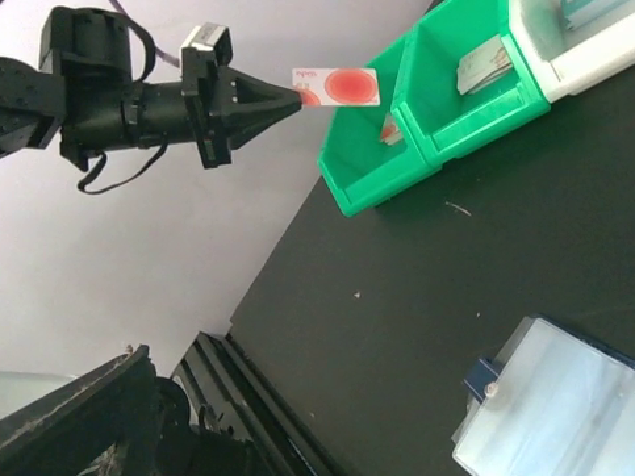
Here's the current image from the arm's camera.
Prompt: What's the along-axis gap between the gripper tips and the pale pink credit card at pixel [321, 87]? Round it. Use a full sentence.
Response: Along the gripper's pointing direction, the pale pink credit card at pixel [321, 87] lies ahead of the fingertips by 17 inches.

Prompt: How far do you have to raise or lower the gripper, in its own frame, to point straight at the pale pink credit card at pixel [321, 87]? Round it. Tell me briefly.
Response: It's 2 inches down.

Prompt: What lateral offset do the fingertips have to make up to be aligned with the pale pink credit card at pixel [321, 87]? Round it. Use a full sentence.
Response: The left/right gap between the gripper fingers and the pale pink credit card at pixel [321, 87] measures 3 inches left.

